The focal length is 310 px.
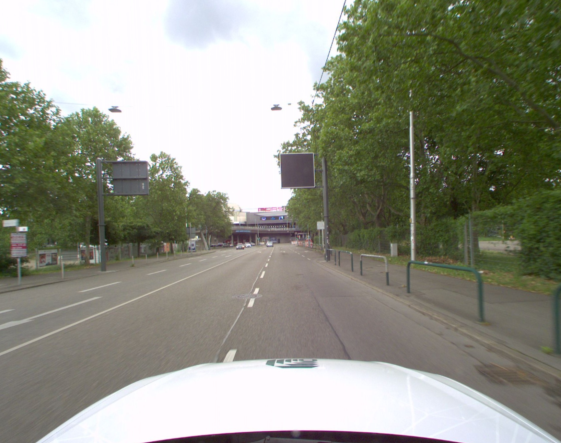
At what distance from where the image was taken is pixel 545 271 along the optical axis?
8343 millimetres

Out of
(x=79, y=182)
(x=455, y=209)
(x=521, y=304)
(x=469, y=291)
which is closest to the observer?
(x=521, y=304)

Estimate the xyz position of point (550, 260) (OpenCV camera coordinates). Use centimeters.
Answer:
(711, 101, 810)

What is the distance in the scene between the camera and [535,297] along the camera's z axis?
6610mm

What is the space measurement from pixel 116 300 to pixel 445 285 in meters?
9.55

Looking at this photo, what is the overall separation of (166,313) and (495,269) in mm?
10856

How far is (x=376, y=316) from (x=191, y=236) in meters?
47.8

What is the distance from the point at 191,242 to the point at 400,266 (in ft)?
136

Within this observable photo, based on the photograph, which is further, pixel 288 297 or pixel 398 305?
pixel 288 297

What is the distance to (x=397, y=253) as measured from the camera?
21.8 m

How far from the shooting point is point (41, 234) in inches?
2990

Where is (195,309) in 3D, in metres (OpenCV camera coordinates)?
(-1.99, 2.03, 7.26)

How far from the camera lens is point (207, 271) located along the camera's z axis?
683 inches

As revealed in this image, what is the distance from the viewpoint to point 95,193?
26150 mm

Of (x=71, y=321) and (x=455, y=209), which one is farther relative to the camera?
(x=455, y=209)

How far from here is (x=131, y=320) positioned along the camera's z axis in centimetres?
644

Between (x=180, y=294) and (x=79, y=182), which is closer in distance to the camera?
(x=180, y=294)

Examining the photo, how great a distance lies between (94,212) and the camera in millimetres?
24318

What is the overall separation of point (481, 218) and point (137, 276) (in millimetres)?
16455

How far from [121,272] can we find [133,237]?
1589 cm

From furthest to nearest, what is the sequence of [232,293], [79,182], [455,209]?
[455,209]
[79,182]
[232,293]

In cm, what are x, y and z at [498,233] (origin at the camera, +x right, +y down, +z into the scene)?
(738, 42, 1046)

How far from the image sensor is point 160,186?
4222 centimetres
